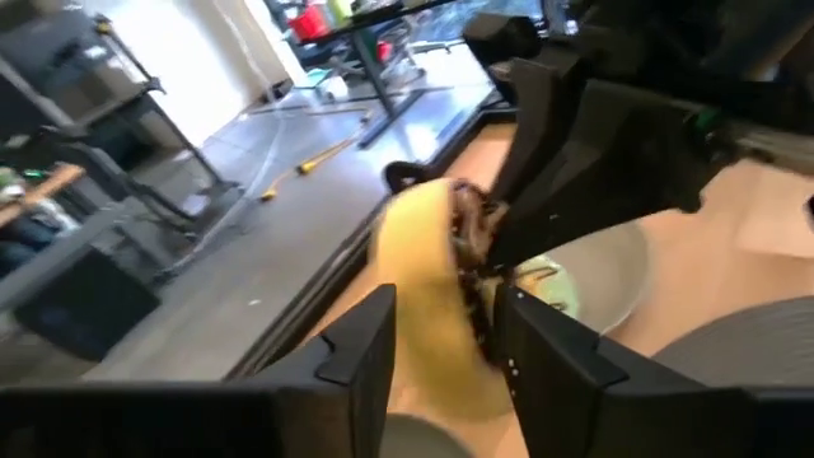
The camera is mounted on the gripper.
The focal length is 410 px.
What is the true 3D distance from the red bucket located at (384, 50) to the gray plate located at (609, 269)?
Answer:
Close to 4.075 m.
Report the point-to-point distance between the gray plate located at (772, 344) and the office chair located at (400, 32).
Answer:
Estimated: 4.111 m.
